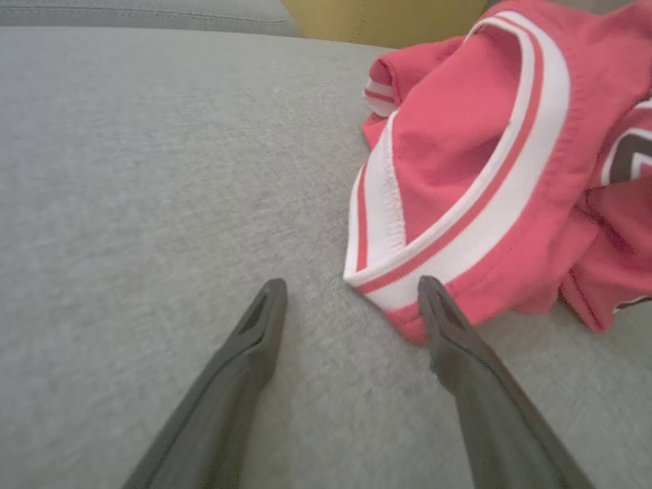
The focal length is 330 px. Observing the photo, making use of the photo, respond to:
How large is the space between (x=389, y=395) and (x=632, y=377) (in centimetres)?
12.9

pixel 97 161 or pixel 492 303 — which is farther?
pixel 97 161

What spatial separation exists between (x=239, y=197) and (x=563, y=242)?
0.12 metres

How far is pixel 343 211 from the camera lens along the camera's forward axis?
14.3cm

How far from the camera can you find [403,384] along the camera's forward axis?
0.334ft

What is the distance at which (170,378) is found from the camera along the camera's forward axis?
85mm

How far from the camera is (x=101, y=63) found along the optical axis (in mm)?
178

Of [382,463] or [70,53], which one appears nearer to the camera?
[382,463]

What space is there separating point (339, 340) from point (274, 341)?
2.5 cm

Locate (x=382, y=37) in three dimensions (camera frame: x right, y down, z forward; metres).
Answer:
(0.091, -0.336, 0.541)

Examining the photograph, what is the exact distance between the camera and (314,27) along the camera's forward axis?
0.50 m

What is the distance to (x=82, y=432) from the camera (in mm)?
74

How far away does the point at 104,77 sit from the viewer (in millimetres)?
169

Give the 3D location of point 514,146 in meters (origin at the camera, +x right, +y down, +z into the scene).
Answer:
(0.059, -0.031, 0.102)

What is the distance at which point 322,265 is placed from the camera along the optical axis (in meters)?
0.12

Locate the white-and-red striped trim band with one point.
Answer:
[459,238]

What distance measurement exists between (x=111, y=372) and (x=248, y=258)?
0.162 feet
